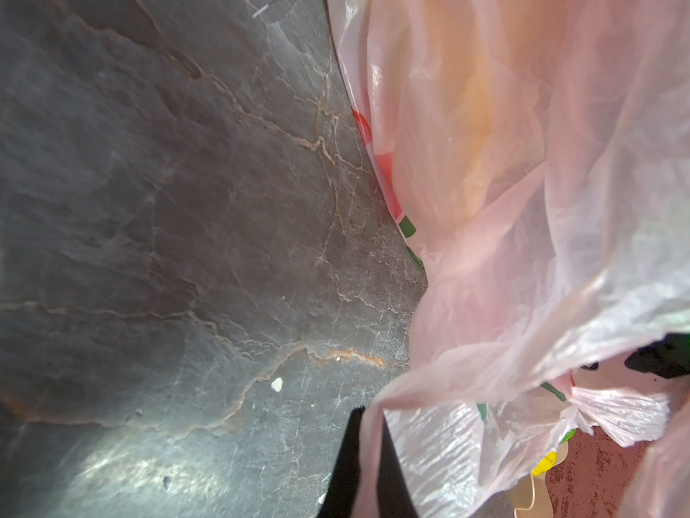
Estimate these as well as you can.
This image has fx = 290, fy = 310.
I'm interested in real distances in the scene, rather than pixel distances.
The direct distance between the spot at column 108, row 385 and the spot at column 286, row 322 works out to 6.4 centimetres.
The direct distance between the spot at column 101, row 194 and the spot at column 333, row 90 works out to 10.5 centimetres.
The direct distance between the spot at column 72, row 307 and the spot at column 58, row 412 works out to 2.8 centimetres.
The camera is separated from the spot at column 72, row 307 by 9.1 centimetres.
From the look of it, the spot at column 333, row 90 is 14.6 centimetres from the camera.
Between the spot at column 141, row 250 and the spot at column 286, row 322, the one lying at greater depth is the spot at column 286, row 322.
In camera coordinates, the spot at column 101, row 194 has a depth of 9.3 centimetres.
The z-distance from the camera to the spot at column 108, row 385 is 9.8 centimetres.
